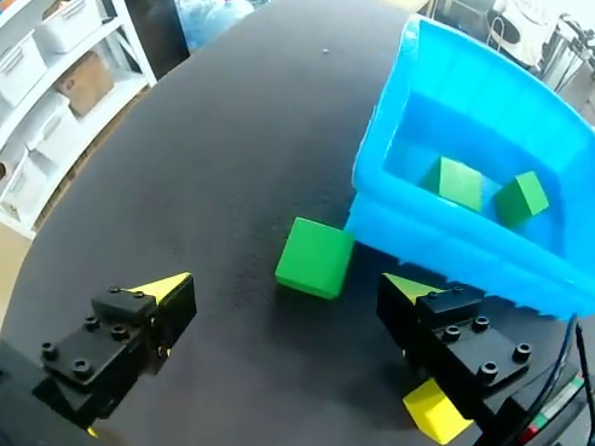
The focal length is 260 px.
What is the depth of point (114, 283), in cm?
12.6
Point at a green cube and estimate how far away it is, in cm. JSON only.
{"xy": [313, 264], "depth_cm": 10.8}
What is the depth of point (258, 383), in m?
0.103
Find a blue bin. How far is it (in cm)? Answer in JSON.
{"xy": [455, 100], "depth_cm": 18.1}
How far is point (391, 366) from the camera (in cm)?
10.5
